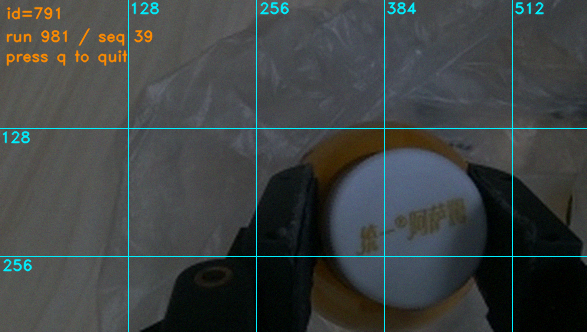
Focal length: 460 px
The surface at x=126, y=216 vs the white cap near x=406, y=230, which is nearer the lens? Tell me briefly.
Going with the white cap near x=406, y=230.
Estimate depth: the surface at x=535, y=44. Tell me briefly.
Looks like 227 mm.
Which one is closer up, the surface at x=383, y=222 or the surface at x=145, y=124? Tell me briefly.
I'd say the surface at x=383, y=222.
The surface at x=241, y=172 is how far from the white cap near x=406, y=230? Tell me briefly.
I'd say 146 mm.
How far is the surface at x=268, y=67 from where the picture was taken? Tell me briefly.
The surface at x=268, y=67 sits about 203 mm away.
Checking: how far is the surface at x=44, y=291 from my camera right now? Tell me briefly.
Approximately 255 mm.
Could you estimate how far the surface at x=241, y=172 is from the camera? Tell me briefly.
The surface at x=241, y=172 sits about 222 mm away.
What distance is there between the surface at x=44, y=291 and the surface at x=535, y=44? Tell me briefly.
Straight line: 291 mm.
